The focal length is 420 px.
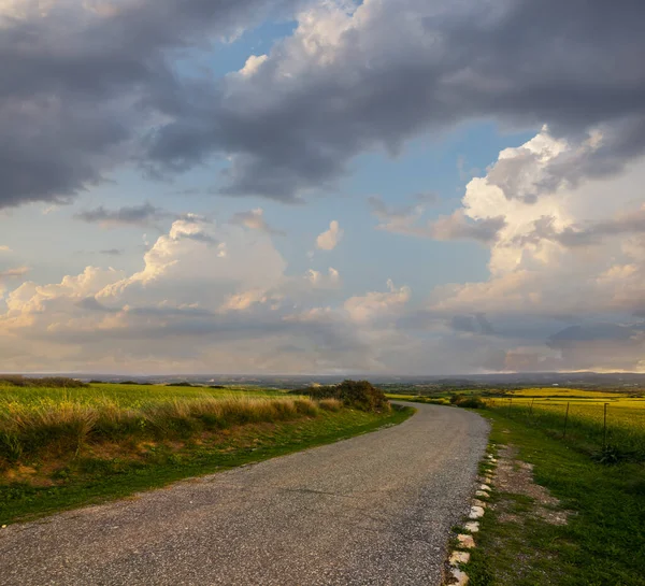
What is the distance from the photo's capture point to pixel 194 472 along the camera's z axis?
12672mm

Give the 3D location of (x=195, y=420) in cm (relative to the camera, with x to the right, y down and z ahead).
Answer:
(-567, 569, 1869)

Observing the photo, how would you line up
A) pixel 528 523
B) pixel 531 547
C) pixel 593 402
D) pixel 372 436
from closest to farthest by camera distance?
pixel 531 547 < pixel 528 523 < pixel 372 436 < pixel 593 402

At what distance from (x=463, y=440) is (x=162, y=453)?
15.9 metres

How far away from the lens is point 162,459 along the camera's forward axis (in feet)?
47.9

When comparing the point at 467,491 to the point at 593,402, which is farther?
the point at 593,402

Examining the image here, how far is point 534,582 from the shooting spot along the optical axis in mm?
6102

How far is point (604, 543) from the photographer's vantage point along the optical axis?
7.96m

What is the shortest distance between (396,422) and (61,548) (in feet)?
102

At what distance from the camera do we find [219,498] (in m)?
9.59

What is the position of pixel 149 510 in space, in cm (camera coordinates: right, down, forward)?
(-350, 441, 852)

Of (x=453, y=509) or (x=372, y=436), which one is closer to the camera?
(x=453, y=509)

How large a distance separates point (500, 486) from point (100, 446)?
41.7 feet

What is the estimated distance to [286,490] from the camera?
10391mm

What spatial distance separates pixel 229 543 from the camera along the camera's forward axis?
6.84 metres

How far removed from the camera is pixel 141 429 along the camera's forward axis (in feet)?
52.0

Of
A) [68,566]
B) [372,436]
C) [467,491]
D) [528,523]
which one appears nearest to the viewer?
[68,566]

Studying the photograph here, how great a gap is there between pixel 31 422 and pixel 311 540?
34.4 ft

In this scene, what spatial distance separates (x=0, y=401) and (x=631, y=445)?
30598 millimetres

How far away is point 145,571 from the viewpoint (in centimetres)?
581

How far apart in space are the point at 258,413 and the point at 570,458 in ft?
50.4

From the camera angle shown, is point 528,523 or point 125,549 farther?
point 528,523

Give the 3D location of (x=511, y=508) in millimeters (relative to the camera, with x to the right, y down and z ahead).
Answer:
(4511, 5141, 10047)
